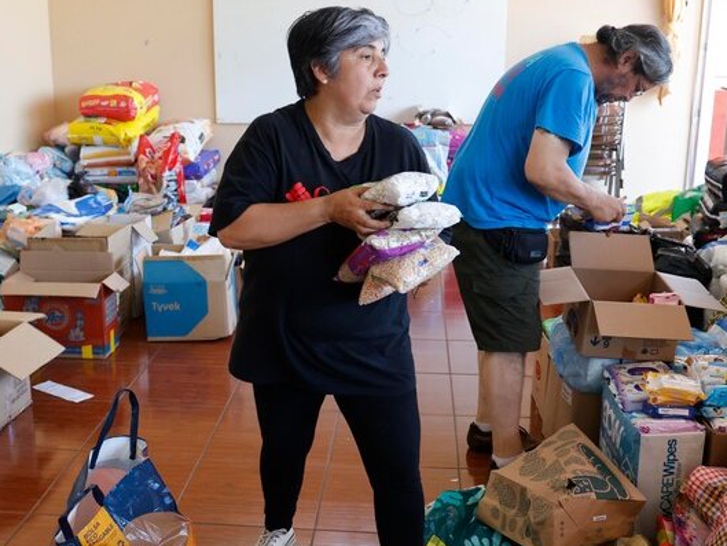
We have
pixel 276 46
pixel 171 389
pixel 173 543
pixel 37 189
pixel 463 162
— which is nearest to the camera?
pixel 173 543

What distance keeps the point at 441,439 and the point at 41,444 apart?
136 cm

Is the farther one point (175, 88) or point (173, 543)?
point (175, 88)

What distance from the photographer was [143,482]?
217 centimetres

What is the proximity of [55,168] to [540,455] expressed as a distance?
428 centimetres

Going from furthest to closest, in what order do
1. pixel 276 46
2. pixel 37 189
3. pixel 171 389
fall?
1. pixel 276 46
2. pixel 37 189
3. pixel 171 389

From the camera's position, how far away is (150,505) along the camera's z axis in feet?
7.18

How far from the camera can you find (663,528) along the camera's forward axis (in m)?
2.20

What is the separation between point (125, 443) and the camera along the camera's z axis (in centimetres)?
231

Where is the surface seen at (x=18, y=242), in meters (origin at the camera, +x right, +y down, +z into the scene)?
(-1.64, -0.14, 4.21)

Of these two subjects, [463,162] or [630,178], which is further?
[630,178]

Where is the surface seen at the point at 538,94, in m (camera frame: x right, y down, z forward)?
(0.46, -0.48, 2.43)

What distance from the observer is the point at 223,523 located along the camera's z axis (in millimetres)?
2516

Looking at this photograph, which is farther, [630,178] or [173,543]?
[630,178]

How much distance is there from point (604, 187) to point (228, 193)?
496 cm

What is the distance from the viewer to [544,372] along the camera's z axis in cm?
306

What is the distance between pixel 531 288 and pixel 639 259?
55cm

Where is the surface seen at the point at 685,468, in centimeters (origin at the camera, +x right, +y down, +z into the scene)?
(81, 49, 229)

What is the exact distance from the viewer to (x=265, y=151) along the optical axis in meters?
1.78

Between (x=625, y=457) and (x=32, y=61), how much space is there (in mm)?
5265

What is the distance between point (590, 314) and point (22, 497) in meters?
1.75

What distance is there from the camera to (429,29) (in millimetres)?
6382

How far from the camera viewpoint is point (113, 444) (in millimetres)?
2284
